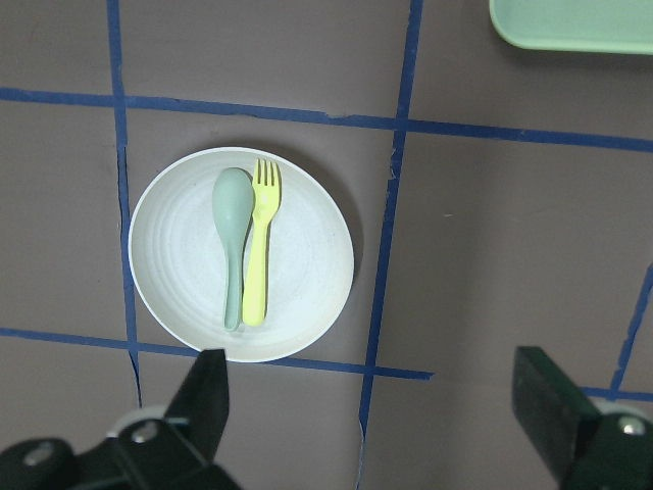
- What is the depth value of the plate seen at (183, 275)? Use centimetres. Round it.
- About 45 cm.
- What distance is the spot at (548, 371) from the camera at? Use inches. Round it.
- About 5 in.
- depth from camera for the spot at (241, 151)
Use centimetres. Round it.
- About 39 cm.
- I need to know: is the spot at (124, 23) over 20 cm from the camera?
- Yep.
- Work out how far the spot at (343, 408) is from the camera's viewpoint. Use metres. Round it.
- About 0.49 m.
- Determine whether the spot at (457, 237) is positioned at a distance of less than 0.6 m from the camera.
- Yep.
